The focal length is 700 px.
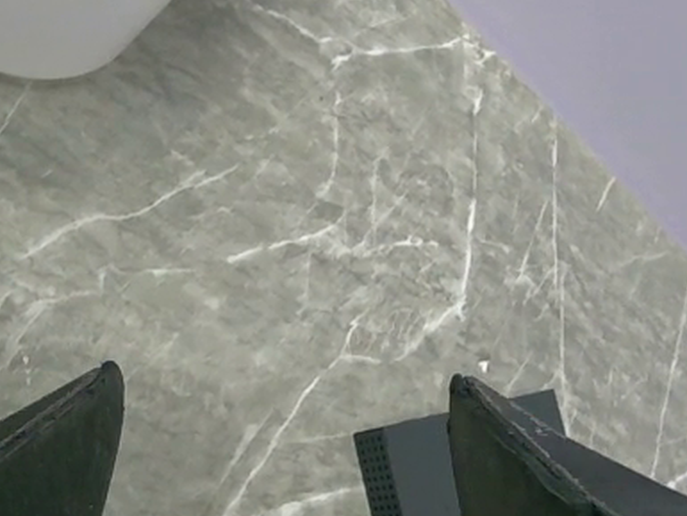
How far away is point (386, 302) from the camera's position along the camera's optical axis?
1.390ft

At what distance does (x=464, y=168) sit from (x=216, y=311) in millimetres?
255

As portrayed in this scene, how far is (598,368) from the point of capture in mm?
555

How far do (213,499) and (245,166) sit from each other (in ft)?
0.59

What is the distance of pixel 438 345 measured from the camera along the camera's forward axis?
441mm

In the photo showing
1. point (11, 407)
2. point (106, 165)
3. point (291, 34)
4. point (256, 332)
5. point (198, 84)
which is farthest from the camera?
point (291, 34)

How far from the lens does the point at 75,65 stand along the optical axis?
31.1 cm

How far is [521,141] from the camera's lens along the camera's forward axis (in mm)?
593

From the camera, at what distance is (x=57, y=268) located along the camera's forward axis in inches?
11.78

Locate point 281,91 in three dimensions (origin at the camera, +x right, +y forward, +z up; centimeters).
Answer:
(-3.8, 42.8, 10.0)

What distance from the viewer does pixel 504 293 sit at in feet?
1.66

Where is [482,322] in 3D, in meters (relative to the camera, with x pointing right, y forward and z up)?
(0.094, 0.479, -0.044)

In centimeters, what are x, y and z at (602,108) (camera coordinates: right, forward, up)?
(22.8, 63.6, 13.2)

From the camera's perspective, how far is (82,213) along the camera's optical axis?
1.037ft

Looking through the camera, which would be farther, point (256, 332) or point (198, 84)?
point (198, 84)

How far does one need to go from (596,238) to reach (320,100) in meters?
0.31

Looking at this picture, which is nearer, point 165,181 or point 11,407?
point 11,407

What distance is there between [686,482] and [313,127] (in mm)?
435

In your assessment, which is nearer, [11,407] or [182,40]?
[11,407]

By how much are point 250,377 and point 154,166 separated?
0.381 ft

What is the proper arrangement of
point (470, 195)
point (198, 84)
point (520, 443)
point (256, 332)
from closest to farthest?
point (520, 443) < point (256, 332) < point (198, 84) < point (470, 195)

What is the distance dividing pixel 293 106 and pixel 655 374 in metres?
0.40

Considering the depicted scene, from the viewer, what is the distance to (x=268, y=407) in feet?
1.13
